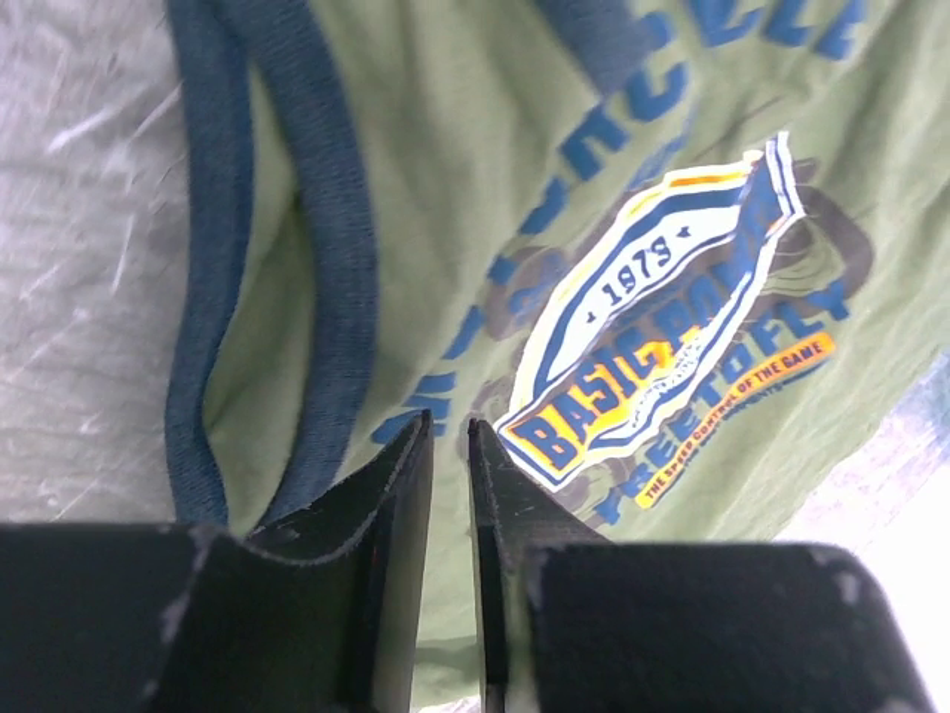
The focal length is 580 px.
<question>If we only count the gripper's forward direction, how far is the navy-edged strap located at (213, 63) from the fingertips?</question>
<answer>1.7 inches</answer>
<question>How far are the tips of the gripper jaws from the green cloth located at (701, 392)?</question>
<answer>7.8 inches</answer>
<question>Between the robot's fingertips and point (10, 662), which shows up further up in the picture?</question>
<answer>The robot's fingertips</answer>
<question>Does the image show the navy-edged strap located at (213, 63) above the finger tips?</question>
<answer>Yes</answer>
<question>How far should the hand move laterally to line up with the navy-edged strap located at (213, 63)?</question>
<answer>Left by 1.9 inches</answer>
